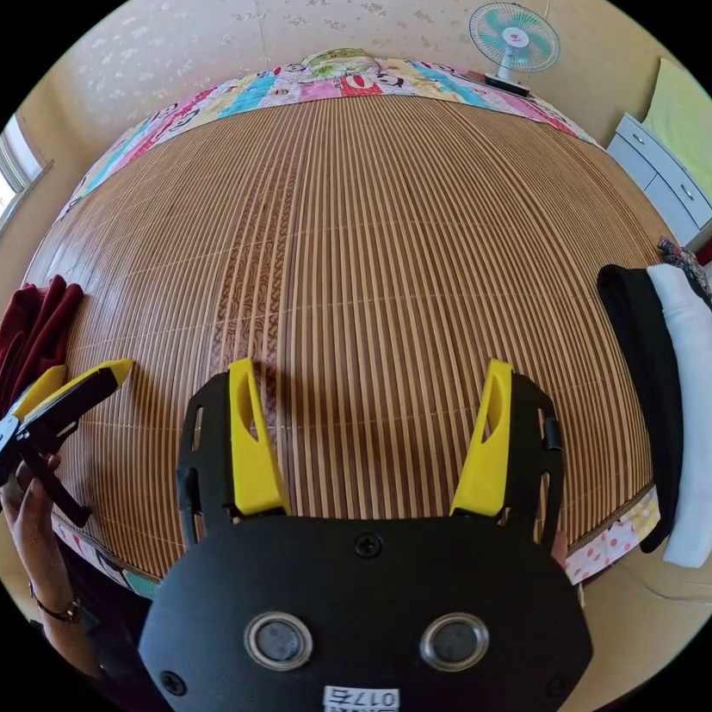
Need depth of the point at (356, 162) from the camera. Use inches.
approximately 9.7 inches

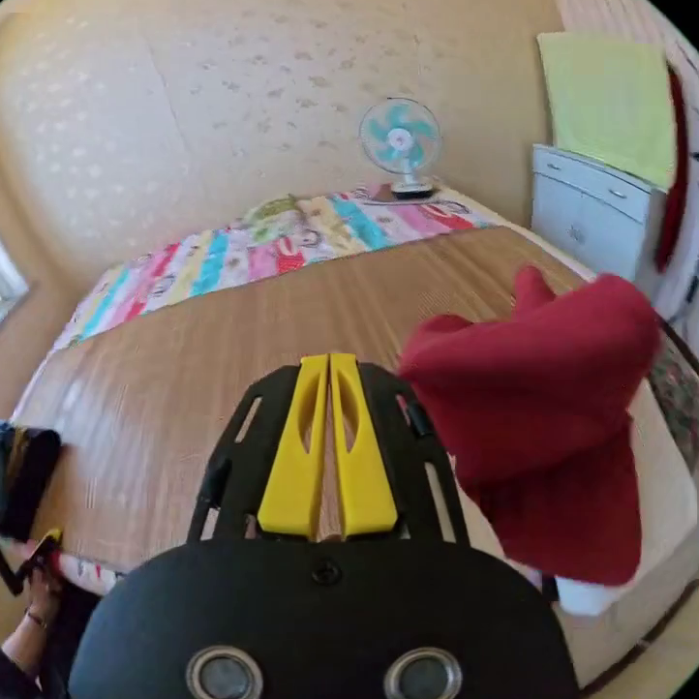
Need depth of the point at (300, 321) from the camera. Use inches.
approximately 26.5 inches

